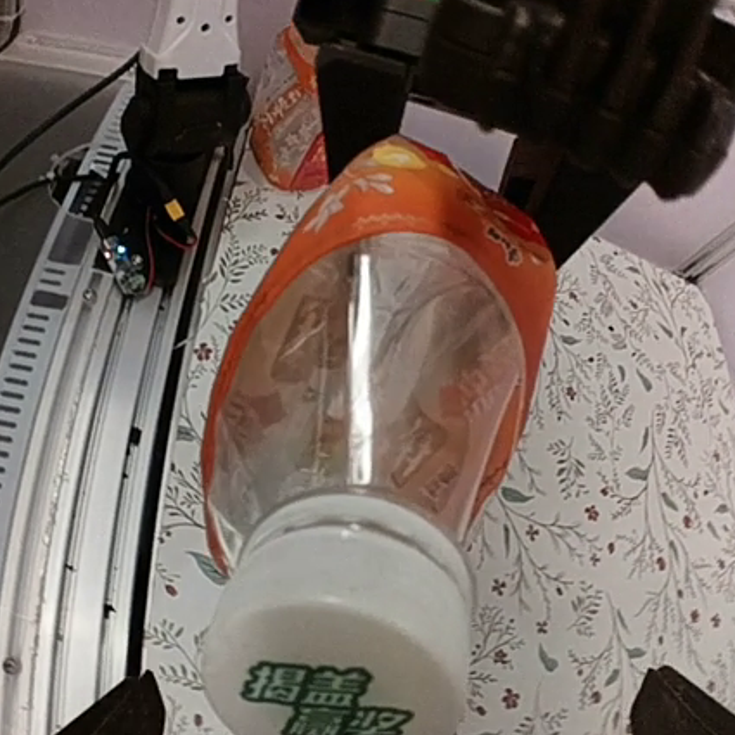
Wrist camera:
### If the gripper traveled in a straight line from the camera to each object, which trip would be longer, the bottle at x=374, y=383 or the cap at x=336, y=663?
The bottle

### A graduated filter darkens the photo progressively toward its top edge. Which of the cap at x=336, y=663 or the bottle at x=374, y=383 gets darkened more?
The bottle

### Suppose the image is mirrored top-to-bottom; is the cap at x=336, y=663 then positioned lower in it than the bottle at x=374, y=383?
No

